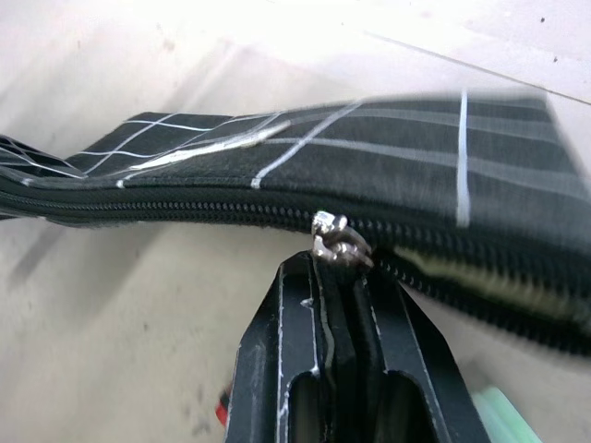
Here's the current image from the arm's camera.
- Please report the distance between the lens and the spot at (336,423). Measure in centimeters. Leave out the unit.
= 6.4
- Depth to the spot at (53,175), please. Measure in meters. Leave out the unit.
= 0.130
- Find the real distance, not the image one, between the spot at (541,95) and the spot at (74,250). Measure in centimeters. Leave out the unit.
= 23.4
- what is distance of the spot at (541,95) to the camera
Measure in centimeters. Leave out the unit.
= 16.1
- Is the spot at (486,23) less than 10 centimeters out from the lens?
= no
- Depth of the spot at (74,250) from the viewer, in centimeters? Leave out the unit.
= 18.2
